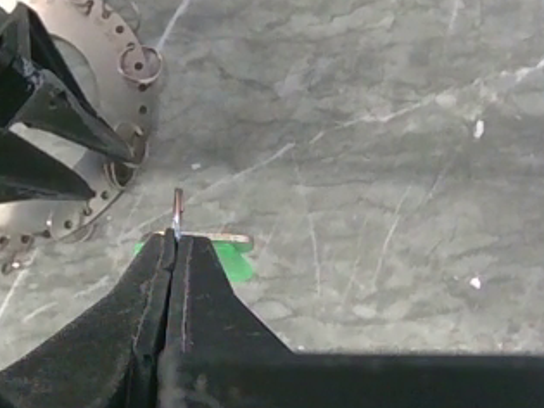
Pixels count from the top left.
**Question:** Tell me how far into the scene the spot at (80, 170) sits, measured from the camera. [inches]
**Answer:** 14.2

**Question:** If I drew a straight line from the spot at (479, 121) to the spot at (73, 313), how long would it be? [inches]
**Answer:** 8.1

**Question:** Check whether the distance from the camera to the spot at (237, 120) is below 20 in. Return a boolean.
**Answer:** True

